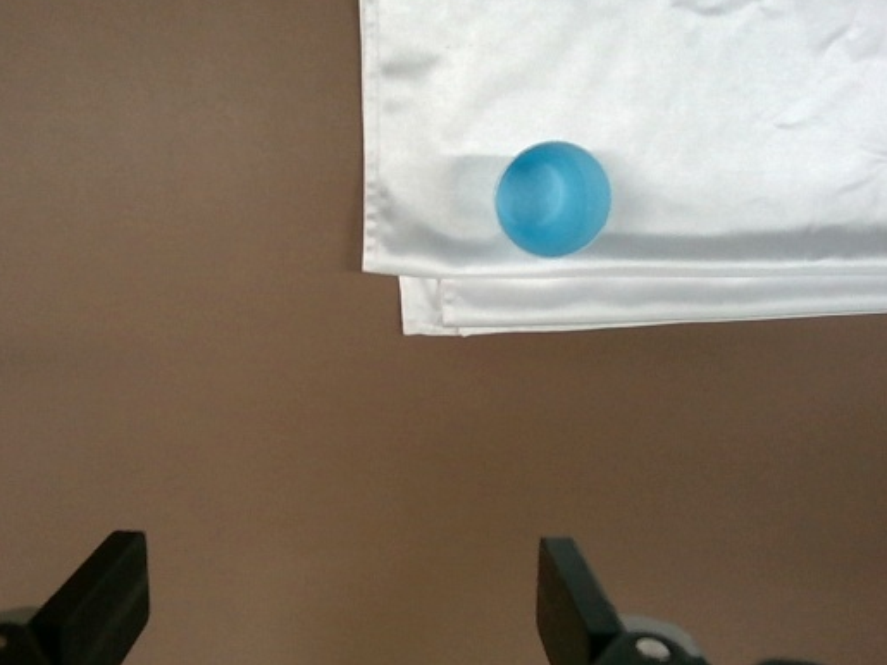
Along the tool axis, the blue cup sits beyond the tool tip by 29.8 cm.
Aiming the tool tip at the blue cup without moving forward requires 12.3 cm to the right and 11.5 cm up.
